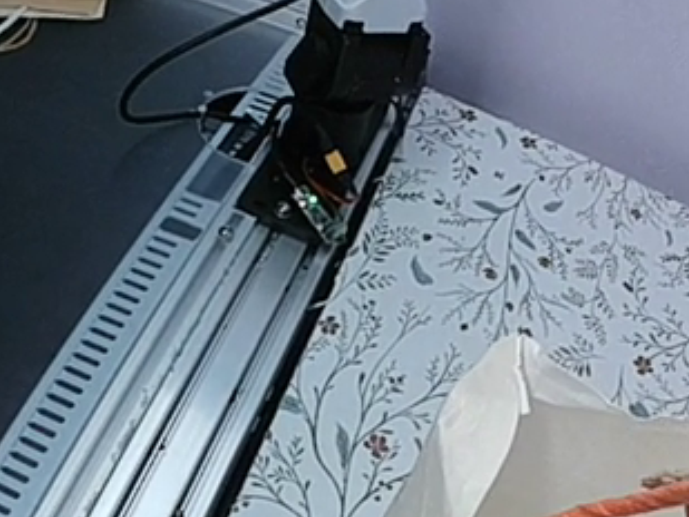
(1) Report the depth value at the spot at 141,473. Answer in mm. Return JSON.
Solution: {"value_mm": 412}
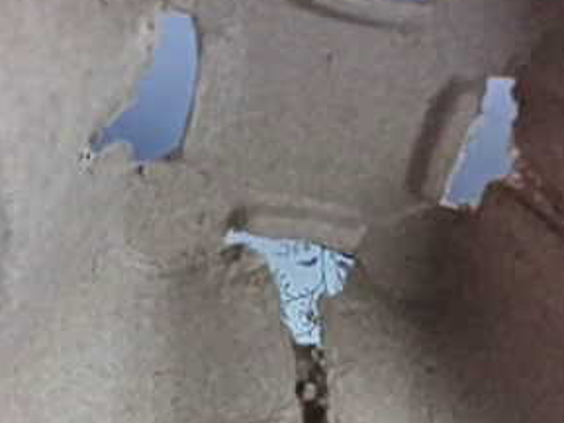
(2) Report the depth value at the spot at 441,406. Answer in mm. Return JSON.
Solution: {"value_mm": 91}
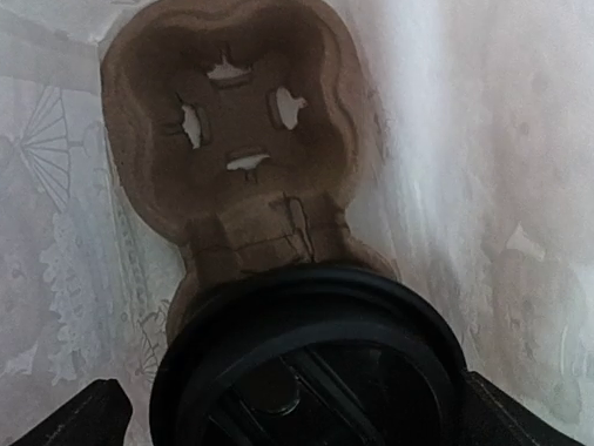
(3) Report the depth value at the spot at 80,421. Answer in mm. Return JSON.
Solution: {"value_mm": 75}
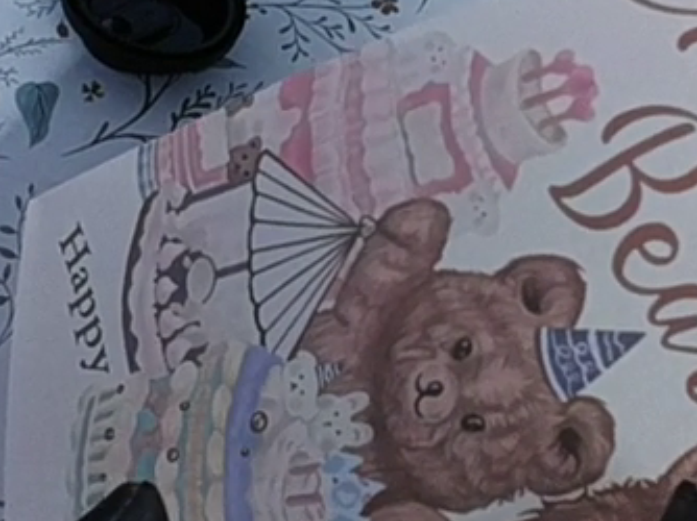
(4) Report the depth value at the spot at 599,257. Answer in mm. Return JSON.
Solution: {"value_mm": 118}
